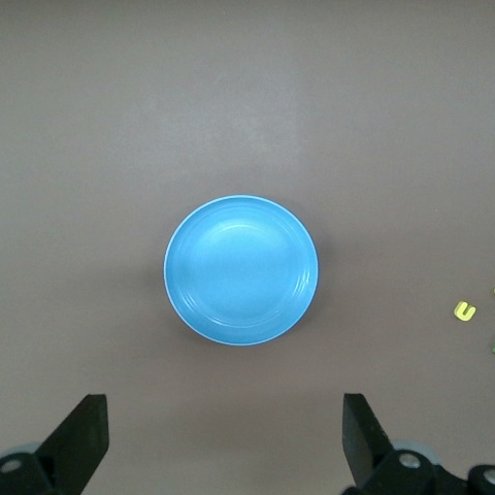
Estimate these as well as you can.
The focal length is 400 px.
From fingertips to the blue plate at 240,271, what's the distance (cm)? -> About 37.0 centimetres.
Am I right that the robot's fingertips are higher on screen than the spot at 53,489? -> Yes.
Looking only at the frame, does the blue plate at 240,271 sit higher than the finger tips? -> Yes.
